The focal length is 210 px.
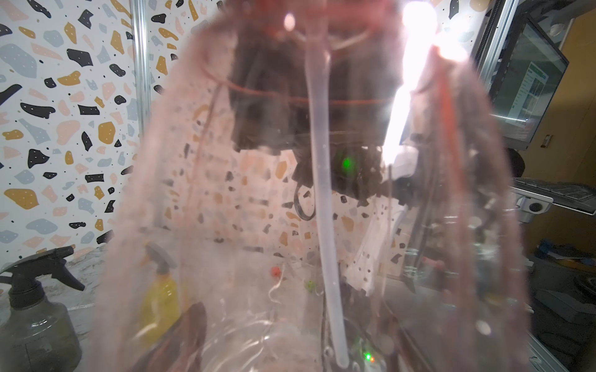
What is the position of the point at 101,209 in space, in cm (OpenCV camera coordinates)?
(-62.4, 4.3, 66.9)

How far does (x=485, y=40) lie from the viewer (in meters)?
0.51

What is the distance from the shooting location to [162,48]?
67.9 centimetres

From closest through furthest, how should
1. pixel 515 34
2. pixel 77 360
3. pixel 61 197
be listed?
1. pixel 77 360
2. pixel 515 34
3. pixel 61 197

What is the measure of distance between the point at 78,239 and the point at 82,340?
1.130 feet

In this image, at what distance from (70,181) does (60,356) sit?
0.45 m

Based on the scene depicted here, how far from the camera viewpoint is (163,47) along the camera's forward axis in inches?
26.68

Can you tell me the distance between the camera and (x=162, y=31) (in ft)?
2.18

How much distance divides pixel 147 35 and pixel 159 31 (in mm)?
43

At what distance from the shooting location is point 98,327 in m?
0.42

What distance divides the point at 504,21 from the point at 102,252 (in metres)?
1.19

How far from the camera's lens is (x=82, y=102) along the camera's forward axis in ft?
1.87

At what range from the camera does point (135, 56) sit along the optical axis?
2.197ft

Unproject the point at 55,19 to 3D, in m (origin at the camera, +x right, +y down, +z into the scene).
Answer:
(-0.559, -0.386, 0.486)

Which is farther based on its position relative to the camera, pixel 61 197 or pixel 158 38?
pixel 158 38

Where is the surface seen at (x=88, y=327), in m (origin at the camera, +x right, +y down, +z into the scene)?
(-0.423, 0.255, 0.424)

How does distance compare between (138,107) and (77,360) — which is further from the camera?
(138,107)

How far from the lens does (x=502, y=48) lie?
1.594 feet

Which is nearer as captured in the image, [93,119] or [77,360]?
[77,360]

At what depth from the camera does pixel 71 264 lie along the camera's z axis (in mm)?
562

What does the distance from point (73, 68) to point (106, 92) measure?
0.09 m

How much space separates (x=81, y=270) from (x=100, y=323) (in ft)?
0.68

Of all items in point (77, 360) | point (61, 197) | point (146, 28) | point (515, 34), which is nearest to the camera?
point (77, 360)
